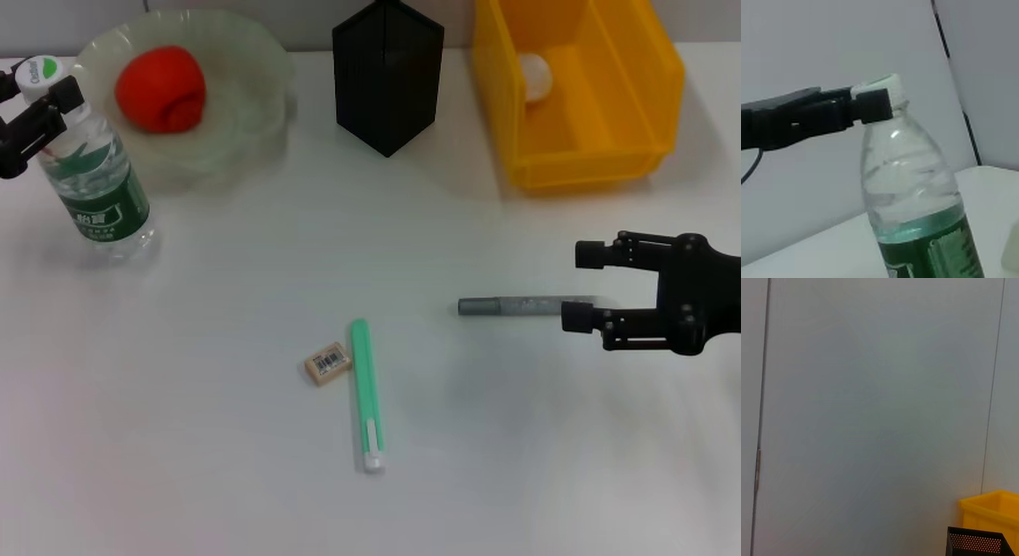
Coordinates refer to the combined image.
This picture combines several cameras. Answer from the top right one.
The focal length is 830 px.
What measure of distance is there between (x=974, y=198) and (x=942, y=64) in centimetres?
18.3

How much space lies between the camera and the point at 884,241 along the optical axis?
54.7cm

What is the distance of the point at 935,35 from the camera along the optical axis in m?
1.00

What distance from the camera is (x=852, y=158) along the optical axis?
0.97m

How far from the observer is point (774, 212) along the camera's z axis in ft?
3.10

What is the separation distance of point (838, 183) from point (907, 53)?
0.562 ft

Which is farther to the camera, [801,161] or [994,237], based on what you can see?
[801,161]

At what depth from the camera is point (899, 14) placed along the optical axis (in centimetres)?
97.5

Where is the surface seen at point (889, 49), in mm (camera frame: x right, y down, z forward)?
(11, -103, 976)

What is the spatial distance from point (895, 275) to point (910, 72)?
470 mm

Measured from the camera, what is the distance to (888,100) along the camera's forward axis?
0.53 meters

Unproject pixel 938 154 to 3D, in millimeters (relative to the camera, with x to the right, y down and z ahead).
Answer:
(38, 10, 546)

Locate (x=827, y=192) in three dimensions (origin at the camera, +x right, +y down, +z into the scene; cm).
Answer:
(-6.1, 6.2, 96.7)

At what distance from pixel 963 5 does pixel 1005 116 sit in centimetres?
13.0

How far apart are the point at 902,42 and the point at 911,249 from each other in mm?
481

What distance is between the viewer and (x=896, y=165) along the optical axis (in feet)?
1.76

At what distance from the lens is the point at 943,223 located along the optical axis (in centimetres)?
53.3

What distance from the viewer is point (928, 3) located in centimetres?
98.9

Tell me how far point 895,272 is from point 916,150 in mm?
82
